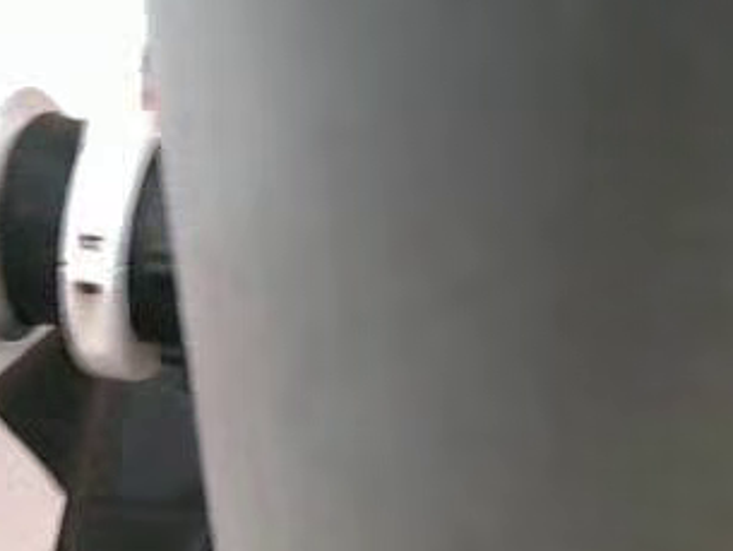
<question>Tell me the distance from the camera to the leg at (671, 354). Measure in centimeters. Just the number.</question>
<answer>4</answer>
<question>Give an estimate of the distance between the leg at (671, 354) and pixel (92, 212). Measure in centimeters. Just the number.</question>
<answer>19</answer>
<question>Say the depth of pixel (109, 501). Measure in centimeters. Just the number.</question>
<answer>33</answer>
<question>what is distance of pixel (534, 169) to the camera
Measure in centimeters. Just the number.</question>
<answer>4</answer>
